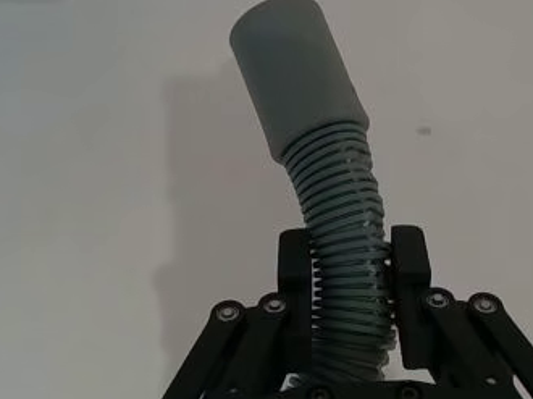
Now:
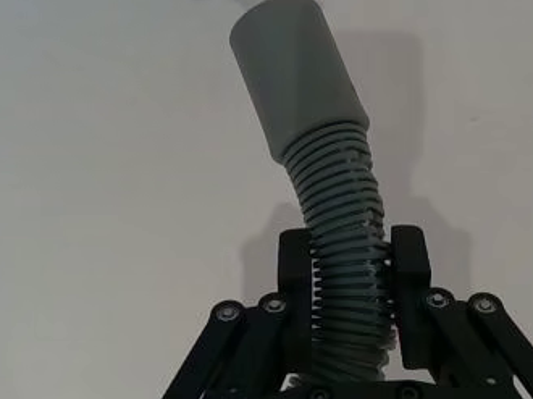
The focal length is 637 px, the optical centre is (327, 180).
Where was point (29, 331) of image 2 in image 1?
out of view
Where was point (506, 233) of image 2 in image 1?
hidden
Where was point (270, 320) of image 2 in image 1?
on the gripper
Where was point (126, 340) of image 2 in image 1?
out of view
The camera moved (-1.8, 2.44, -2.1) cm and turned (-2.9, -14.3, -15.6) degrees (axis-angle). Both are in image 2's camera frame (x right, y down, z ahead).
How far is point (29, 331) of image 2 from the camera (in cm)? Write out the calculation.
Match in image 1: out of view, so can't triangulate
Depth ≈ 25.5 cm
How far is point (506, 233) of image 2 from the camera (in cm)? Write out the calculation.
Match in image 1: hidden, so can't triangulate
Depth ≈ 26.1 cm
